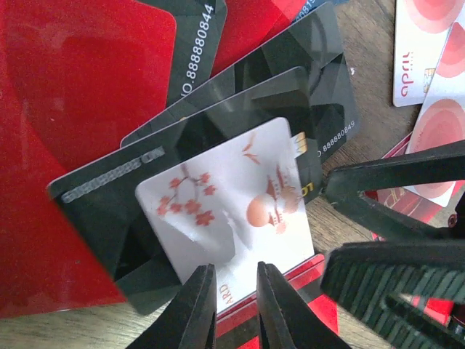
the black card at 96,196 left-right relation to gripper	Left
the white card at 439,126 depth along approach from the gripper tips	7.6 centimetres
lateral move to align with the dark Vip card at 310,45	2.5 centimetres to the right
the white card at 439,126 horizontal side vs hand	Right
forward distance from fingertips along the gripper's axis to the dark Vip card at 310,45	3.6 centimetres
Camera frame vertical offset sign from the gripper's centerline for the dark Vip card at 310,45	Up
